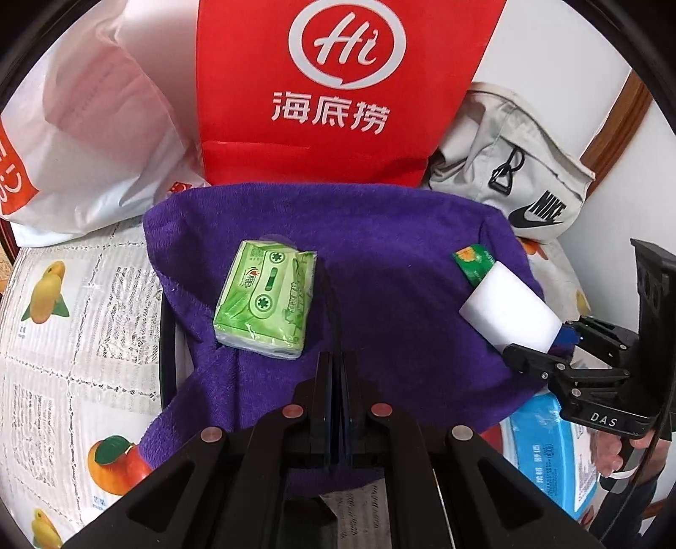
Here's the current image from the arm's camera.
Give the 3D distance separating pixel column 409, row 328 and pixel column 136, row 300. approx. 8.3 inches
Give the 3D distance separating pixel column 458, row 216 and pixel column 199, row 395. approx. 11.1 inches
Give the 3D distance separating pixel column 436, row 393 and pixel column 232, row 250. approx. 7.4 inches
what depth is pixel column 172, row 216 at approx. 6.0 inches
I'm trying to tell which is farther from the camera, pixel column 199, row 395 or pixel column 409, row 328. pixel column 409, row 328
